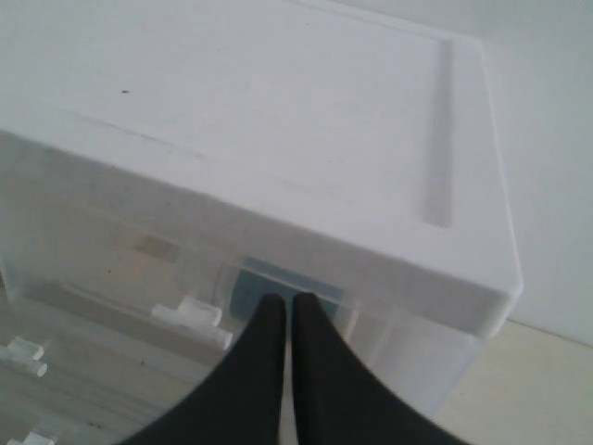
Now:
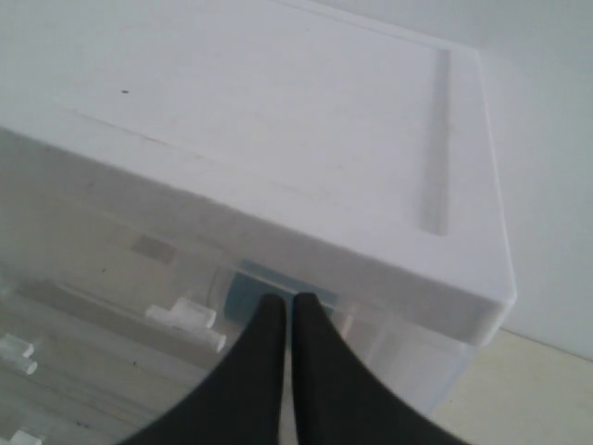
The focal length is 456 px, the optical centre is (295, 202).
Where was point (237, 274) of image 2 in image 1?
[241, 272]
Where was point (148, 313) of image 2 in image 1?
[154, 313]
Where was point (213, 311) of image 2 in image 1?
[219, 309]
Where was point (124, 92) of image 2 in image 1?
[124, 92]
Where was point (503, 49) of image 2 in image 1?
[506, 38]
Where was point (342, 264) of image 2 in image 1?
[345, 259]
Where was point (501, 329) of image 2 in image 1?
[509, 320]
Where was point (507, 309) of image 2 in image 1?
[513, 300]
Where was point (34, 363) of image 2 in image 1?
[44, 365]
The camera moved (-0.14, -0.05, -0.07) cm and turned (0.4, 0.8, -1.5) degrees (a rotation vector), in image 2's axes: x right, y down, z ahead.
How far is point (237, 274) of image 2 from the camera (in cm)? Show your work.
Same point in image 1: (241, 272)
Lens distortion: small
With the camera's turn undone = (241, 272) rotated by (-0.4, -0.8, 1.5) degrees = (233, 274)
Shift in x = 233 − 237 = -4 px, too small to triangulate
Estimated depth ≈ 16.0 cm
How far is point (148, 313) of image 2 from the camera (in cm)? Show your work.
Same point in image 1: (154, 313)
Lens distortion: small
With the camera's turn undone = (154, 313) rotated by (-0.4, -0.8, 1.5) degrees = (144, 313)
Shift in x = 144 − 148 = -4 px, too small to triangulate
Estimated depth ≈ 15.9 cm
